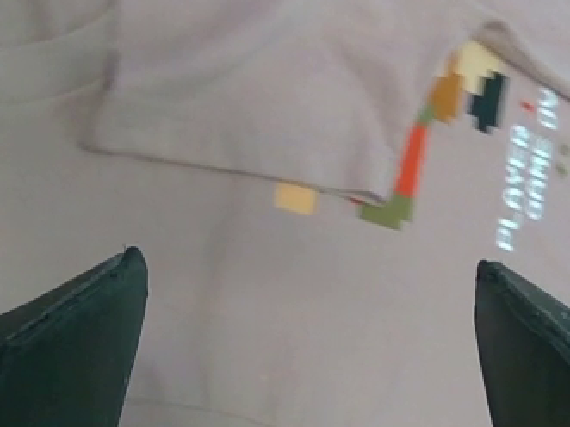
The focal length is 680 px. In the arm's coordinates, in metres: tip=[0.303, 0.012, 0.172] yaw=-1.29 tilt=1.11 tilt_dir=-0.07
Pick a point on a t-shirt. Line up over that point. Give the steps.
T-shirt: at (209, 24)
Spot straight below the gripper: (105, 271)
Error right in the image ≈ 0.038 m
Error up in the image ≈ 0.111 m
Image right, in the arm's axes = (cos(yaw), sin(yaw)) = (cos(-1.29), sin(-1.29)) = (0.277, -0.961)
Image up, in the arm's axes = (-sin(yaw), cos(yaw)) = (0.961, 0.277)
Move = error right × image right + error up × image up = 0.038 × (0.277, -0.961) + 0.111 × (0.961, 0.277) = (0.117, -0.006) m
New position = tip + move = (0.303, 0.012) + (0.117, -0.006) = (0.420, 0.006) m
Distance to move = √(0.117² + (-0.006)²) = 0.117 m
Lined up before moving (within 0.02 m)? 0.117 ≥ 0.02, so no
